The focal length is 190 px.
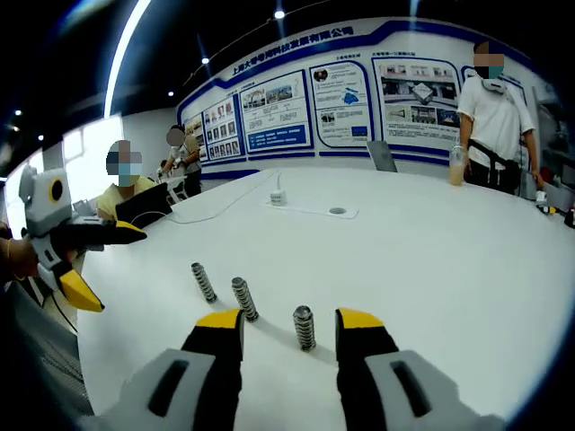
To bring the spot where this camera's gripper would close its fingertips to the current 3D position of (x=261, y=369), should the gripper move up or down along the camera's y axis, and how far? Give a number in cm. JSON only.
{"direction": "down", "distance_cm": 7.3}

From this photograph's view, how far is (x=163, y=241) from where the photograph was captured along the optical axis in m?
0.40

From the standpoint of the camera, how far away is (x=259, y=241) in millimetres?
353

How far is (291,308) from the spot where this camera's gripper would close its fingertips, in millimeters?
86

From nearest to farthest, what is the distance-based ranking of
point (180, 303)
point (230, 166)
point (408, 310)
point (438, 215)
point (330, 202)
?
point (408, 310), point (180, 303), point (438, 215), point (330, 202), point (230, 166)

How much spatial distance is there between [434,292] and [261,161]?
2.89 meters

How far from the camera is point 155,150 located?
3.51 meters

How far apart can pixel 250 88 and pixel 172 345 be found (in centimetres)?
308.7

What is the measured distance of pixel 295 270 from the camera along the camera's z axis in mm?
267

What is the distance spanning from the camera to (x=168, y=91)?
2925 millimetres

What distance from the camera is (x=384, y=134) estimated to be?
5.481 feet

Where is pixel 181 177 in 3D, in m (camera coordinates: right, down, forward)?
(-1.353, -0.557, 2.025)

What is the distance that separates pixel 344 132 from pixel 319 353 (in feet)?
7.21

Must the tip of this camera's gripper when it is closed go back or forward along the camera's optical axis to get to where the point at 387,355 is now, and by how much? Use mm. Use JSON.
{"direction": "back", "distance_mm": 71}

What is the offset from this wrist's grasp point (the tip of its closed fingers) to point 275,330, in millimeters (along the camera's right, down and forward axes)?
(-20, 53, 50)

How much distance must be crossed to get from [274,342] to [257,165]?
2965 mm

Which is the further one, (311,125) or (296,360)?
(311,125)

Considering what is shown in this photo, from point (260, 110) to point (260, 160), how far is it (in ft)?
2.56

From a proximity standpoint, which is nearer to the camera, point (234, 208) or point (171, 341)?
point (171, 341)

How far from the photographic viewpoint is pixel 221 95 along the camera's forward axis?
2.63 m

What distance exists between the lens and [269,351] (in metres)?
0.15

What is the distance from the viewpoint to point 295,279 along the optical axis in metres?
0.25

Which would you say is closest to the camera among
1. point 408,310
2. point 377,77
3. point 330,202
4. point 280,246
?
point 408,310

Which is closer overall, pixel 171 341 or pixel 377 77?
pixel 171 341

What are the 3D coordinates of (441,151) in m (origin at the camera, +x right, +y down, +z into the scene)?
(1.544, -0.727, 1.374)

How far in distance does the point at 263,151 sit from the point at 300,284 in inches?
108.01

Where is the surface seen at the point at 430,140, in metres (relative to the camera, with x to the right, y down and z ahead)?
(1.426, -0.833, 1.400)
